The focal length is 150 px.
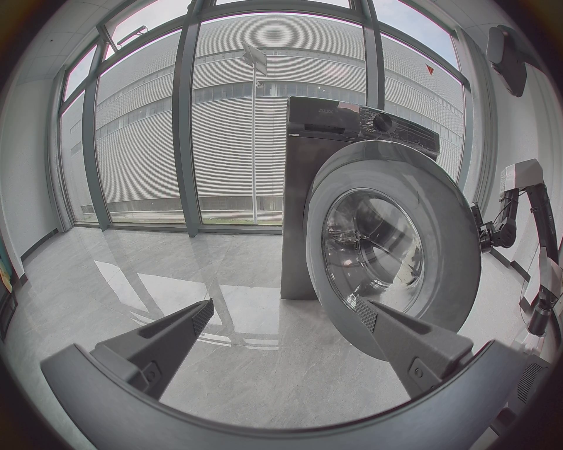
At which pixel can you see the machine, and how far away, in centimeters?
[305, 176], 45.3 centimeters

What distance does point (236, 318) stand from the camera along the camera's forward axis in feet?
2.006

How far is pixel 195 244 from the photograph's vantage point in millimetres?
1139

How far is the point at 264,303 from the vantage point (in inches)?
27.47

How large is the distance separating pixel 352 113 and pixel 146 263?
142.2 cm

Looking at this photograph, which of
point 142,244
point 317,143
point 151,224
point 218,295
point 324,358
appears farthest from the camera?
point 151,224

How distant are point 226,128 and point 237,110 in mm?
155

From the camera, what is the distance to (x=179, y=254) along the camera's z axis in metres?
1.004

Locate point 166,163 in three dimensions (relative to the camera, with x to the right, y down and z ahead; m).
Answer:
(-1.003, -0.542, 1.092)

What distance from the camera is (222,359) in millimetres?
435

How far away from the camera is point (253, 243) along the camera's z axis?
3.940ft

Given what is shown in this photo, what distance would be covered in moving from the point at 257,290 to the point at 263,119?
115.0 cm

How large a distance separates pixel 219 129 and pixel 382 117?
3.631 ft

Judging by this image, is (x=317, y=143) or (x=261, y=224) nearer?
(x=317, y=143)

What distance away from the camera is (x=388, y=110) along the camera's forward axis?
2.891ft

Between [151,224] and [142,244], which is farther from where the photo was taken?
[151,224]

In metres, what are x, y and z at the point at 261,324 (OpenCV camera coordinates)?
(-0.086, 0.436, 0.595)

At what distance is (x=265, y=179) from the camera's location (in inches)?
46.90
